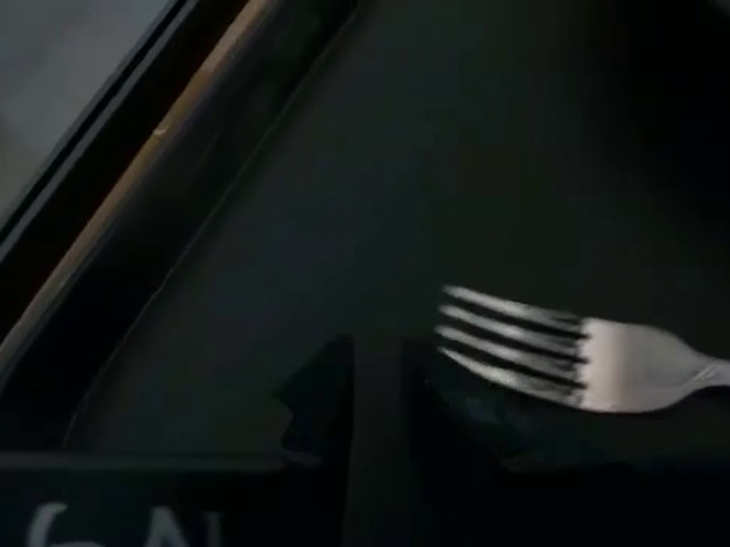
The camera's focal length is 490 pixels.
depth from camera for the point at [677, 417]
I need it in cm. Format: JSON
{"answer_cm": 10.4}
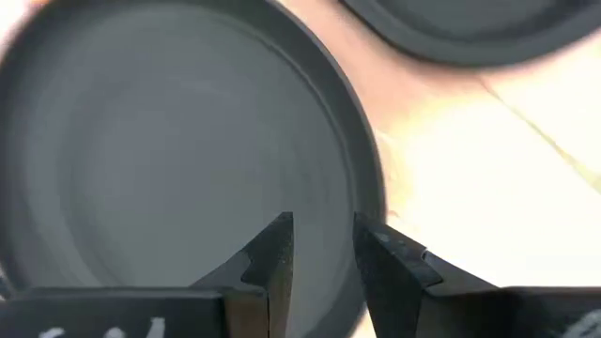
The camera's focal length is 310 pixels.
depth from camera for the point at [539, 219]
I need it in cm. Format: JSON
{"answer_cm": 15.6}
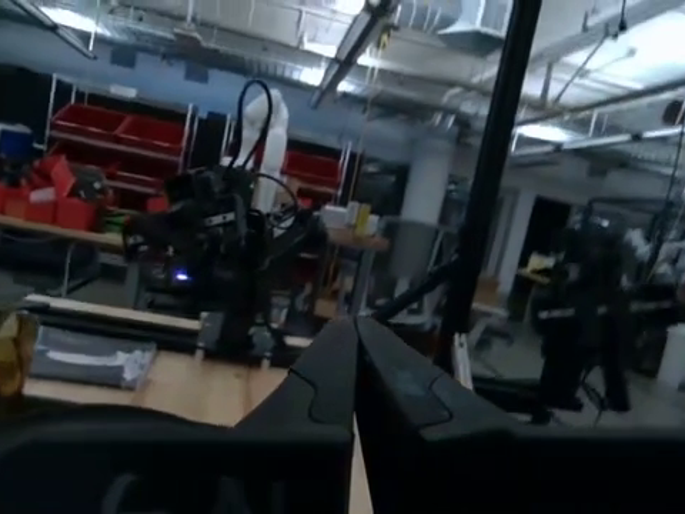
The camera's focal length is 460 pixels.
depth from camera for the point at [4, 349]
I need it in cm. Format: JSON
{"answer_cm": 40.3}
